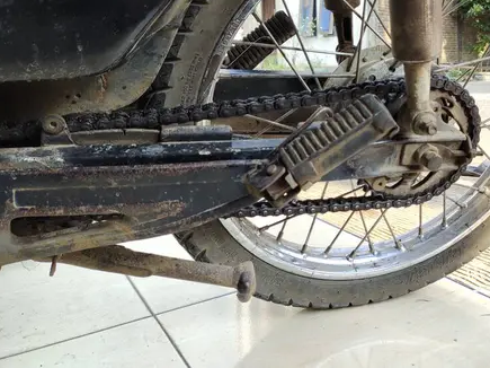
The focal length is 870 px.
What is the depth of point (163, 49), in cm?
87.4
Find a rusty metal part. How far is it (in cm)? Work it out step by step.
Location: (165, 266)
Endpoints: (52, 257), (255, 280)
Size in the image = √((255 − 52)² + (280 − 257)²) = 204 px
Physical size ≈ 21.2 cm
Distance from the camera = focal length × physical size ÷ size in the image = 870 × 21.2 ÷ 204 = 90.4 cm
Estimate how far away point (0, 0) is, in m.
0.76
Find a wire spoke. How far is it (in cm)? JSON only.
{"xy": [363, 8], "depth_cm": 107.3}
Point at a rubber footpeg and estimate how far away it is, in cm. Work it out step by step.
Location: (321, 150)
Endpoints: (251, 193), (386, 108)
Size in the image = √((386 − 251)² + (193 − 108)²) = 160 px
Physical size ≈ 15.4 cm
Distance from the camera = focal length × physical size ÷ size in the image = 870 × 15.4 ÷ 160 = 83.7 cm
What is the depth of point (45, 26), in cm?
77.5
